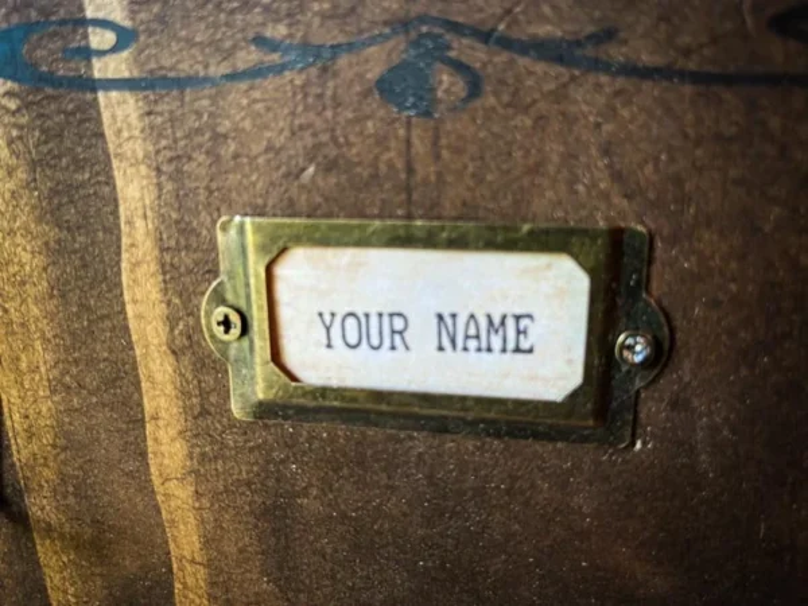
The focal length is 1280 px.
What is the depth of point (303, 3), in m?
0.207
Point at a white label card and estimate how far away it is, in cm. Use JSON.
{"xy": [431, 319], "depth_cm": 21.7}
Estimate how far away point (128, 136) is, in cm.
22.1
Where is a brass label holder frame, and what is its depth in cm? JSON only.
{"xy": [570, 419], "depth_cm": 21.8}
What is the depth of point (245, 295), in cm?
22.3
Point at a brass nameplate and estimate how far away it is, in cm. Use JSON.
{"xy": [436, 326], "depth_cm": 21.7}
